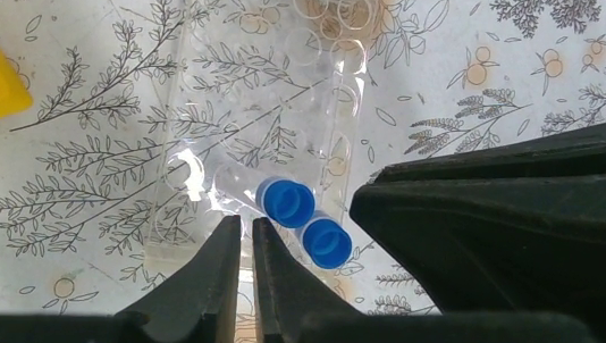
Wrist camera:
What's the distance to the point at column 331, row 60 from the camera position in centimeters?
About 23.2 centimeters.
Tell me the distance between the camera and the point at column 285, row 61. (Unit: centimeters)
About 22.5 centimeters.
the point at column 139, row 99 vs the point at column 278, row 261, which is further away
The point at column 139, row 99.
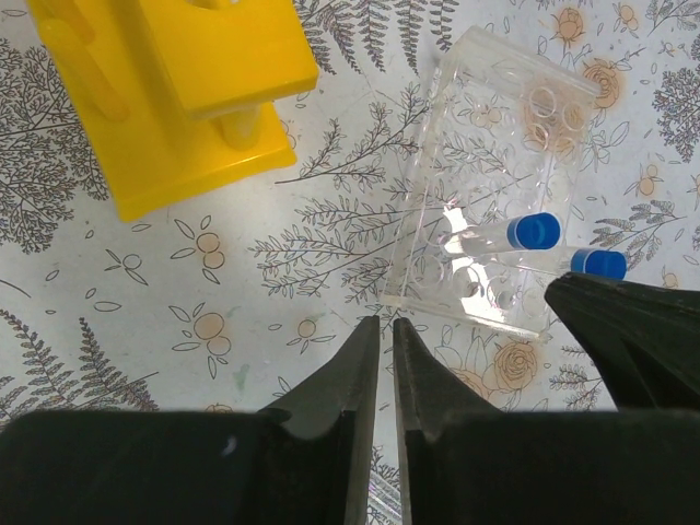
What's the distance to the point at column 466, row 338 from the camera position in centimeters?
About 24.1 centimeters.
Tell me the distance between the camera and the point at column 238, row 174. (Unit: centimeters)
About 21.3 centimeters.
